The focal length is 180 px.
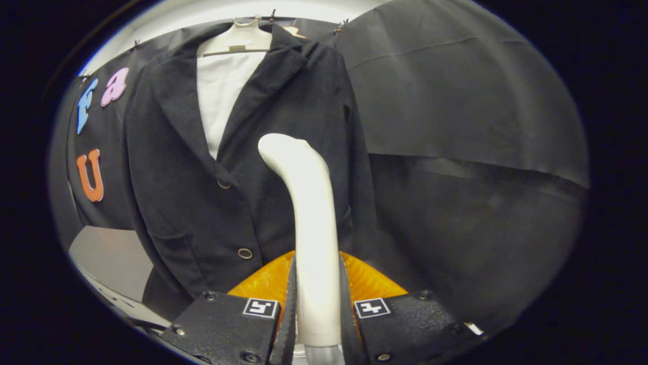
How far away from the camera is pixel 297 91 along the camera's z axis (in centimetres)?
23.4

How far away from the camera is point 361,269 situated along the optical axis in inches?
4.20

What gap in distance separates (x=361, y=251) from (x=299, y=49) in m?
0.447

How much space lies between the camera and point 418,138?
0.423 m

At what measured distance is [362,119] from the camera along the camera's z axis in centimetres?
58.3

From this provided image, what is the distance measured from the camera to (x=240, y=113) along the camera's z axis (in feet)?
0.648

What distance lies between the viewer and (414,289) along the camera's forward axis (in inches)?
21.66

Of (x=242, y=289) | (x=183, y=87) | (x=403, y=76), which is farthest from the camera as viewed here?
(x=403, y=76)

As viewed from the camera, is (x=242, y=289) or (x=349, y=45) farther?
(x=349, y=45)

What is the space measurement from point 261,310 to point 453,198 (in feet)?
1.565

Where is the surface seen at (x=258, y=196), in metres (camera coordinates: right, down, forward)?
(-0.087, 0.022, 0.235)

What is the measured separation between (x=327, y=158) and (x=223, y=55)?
0.863 feet

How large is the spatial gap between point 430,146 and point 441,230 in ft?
0.884

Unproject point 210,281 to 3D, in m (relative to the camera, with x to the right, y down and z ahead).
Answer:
(-0.183, 0.186, 0.208)

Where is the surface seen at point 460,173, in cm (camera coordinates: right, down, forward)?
(32.6, -2.3, 34.6)

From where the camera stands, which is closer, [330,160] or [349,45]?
[330,160]

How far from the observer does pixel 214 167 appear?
0.196m

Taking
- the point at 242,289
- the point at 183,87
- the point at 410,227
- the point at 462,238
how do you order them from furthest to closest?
the point at 410,227 > the point at 462,238 > the point at 183,87 > the point at 242,289

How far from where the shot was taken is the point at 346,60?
602 mm

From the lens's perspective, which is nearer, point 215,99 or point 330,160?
point 215,99

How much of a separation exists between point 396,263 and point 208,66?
2.834ft

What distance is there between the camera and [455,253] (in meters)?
0.380

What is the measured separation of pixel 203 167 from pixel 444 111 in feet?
1.637
